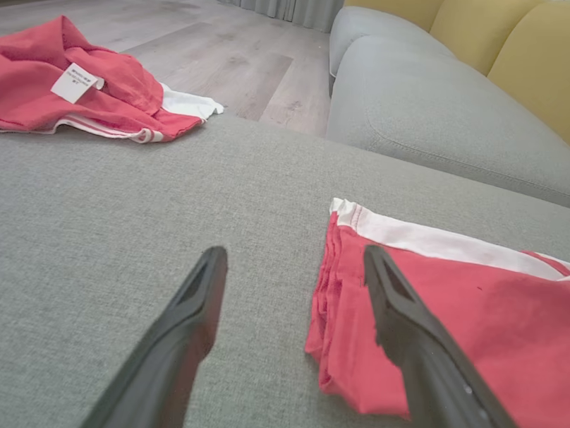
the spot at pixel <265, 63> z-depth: 78.6 inches
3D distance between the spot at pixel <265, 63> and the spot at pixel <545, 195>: 67.7 inches
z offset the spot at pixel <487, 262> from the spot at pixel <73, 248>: 1.3 inches
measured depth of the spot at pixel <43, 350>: 6.4 inches
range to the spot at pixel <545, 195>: 23.5 inches
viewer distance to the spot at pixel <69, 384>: 6.1 inches
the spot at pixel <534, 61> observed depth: 45.7 inches
